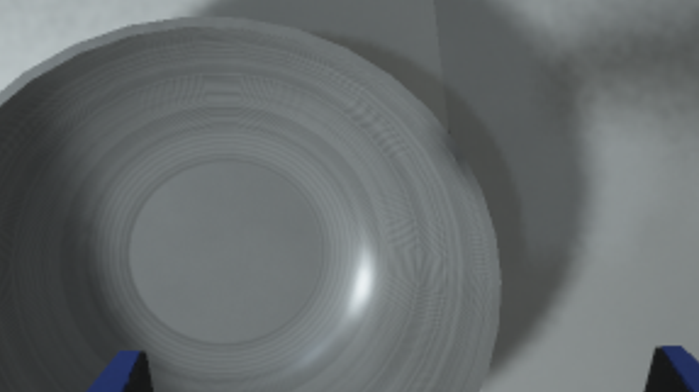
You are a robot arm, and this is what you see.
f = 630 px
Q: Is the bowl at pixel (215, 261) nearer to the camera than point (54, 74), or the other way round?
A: point (54, 74)
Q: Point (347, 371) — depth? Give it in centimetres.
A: 26.8 centimetres
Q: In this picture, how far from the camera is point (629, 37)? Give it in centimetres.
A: 26.6 centimetres
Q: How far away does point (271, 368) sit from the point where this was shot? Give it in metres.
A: 0.275 metres
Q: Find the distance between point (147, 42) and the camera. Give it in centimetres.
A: 19.4 centimetres
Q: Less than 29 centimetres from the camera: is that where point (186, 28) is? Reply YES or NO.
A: YES
